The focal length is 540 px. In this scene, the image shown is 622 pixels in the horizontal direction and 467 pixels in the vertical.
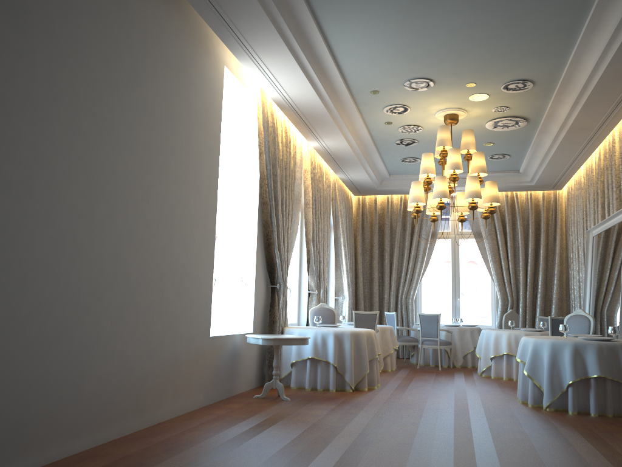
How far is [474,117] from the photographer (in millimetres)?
8868

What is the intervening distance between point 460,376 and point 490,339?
87 centimetres

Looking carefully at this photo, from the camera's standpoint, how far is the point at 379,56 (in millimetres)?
6869

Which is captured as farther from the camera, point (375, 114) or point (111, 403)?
point (375, 114)

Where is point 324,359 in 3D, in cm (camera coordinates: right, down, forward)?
(19, 176, 750)

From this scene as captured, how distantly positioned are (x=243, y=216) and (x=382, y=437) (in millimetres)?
3974

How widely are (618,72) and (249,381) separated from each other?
6.12 metres

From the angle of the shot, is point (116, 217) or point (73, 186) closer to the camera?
point (73, 186)

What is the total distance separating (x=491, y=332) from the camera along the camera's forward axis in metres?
9.73

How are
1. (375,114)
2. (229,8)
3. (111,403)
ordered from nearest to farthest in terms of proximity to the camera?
(111,403), (229,8), (375,114)

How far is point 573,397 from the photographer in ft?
20.5

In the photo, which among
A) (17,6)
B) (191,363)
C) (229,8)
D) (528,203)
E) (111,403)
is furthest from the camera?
(528,203)

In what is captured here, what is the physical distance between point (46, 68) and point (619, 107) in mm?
7350

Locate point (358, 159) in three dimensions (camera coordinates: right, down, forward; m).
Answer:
(0.95, -1.46, 10.69)

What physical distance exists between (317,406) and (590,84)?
5375 millimetres

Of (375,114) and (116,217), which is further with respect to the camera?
(375,114)

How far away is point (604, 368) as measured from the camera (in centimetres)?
616

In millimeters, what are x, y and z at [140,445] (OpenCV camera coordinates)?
(-1358, 1681, 4278)

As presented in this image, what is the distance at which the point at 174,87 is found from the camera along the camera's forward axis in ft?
17.8

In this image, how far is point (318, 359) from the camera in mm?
7464

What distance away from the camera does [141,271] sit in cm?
485

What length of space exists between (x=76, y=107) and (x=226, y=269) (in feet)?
13.2

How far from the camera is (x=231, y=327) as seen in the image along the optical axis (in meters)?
7.59
